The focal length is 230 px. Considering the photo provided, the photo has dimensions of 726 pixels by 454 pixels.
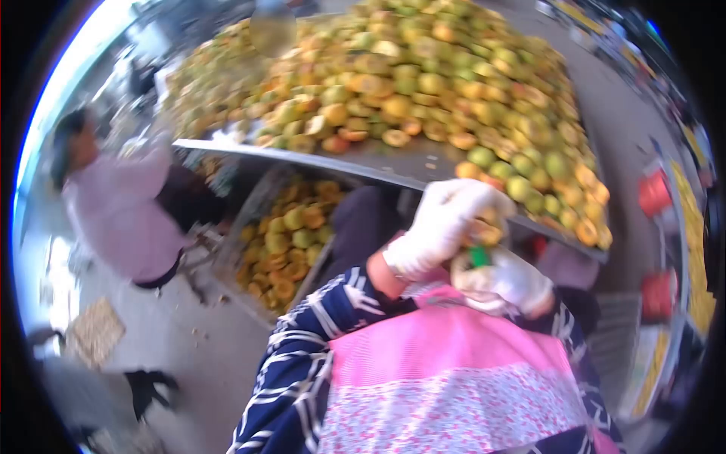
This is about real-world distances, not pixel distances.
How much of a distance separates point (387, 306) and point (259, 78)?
935 mm

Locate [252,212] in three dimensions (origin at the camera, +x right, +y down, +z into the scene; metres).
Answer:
(-0.419, -0.102, 0.765)

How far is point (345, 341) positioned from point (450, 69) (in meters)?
0.645

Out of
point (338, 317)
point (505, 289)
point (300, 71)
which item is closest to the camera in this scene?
point (505, 289)

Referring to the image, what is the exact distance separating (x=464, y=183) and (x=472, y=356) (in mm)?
179

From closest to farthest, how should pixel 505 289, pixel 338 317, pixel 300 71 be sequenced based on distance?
1. pixel 505 289
2. pixel 338 317
3. pixel 300 71

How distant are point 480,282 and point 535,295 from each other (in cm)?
9.6

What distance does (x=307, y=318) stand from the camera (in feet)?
0.992

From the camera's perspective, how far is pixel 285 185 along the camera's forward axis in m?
0.929

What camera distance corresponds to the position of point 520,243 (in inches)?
23.33

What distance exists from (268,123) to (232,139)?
20.1cm

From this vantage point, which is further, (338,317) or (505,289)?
(338,317)

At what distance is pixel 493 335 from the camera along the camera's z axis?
21.8 centimetres

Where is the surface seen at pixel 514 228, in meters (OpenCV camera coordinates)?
(0.431, -0.036, 0.590)

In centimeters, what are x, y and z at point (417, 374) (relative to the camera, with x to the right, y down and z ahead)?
(4.5, 12.3, 18.5)

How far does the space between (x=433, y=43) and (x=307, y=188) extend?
2.026 ft

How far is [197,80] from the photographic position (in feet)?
2.299

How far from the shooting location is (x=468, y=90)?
0.449 metres

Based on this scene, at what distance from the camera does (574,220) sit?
17.21 inches

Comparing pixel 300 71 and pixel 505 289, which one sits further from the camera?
pixel 300 71

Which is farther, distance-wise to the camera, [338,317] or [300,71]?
[300,71]

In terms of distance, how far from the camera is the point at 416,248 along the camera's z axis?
27.2cm

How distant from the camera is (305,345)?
10.38 inches
